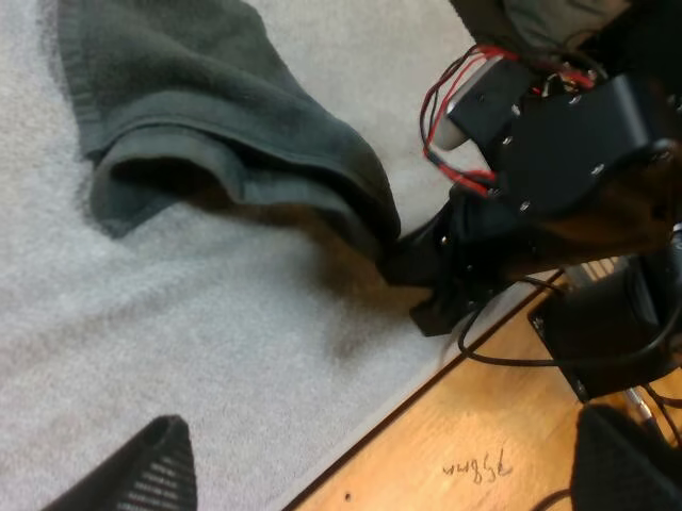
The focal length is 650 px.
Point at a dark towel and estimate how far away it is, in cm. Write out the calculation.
Location: (188, 101)
Edge pixels: (79, 127), (351, 127)
Apparent span = 351 - 79 = 272 px
Real span ~ 16.9 cm
Distance from the camera = focal length * real span / apparent span = 650 * 16.9 / 272 = 40.4 cm
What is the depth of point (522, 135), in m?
0.30
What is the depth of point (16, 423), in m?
0.32
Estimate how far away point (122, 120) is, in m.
0.40
